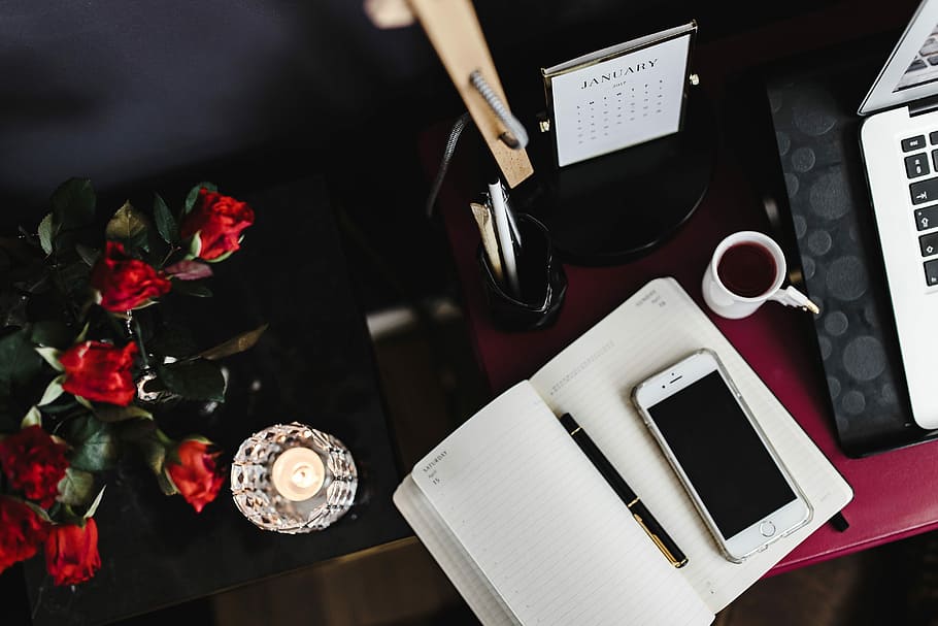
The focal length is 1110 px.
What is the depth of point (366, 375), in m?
0.884
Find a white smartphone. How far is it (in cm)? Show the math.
Pixel: (721, 455)
Edges: (667, 368), (774, 539)
Size in pixels = √((774 − 667)² + (539 − 368)²) = 202 px
Actual size ≈ 14.6 cm
Depth = focal length × actual size / size in pixels = 1110 × 14.6 / 202 = 80.2 cm
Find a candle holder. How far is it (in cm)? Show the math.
Pixel: (293, 479)
Edges: (231, 474), (357, 483)
Size in pixels = √((357 − 231)² + (483 − 474)²) = 126 px
Actual size ≈ 9.6 cm
Depth = focal length × actual size / size in pixels = 1110 × 9.6 / 126 = 84.6 cm
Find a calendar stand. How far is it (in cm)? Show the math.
Pixel: (623, 191)
Edges: (546, 226), (715, 150)
Size in pixels = √((715 − 546)² + (226 − 150)²) = 185 px
Actual size ≈ 14.0 cm
Depth = focal length × actual size / size in pixels = 1110 × 14.0 / 185 = 84.0 cm
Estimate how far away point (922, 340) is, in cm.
78.1
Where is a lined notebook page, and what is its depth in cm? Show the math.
Pixel: (639, 455)
Edges: (596, 325), (781, 557)
Size in pixels = √((781 − 596)² + (557 − 325)²) = 297 px
Actual size ≈ 22.0 cm
Depth = focal length × actual size / size in pixels = 1110 × 22.0 / 297 = 82.2 cm
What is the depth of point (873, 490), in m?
0.811
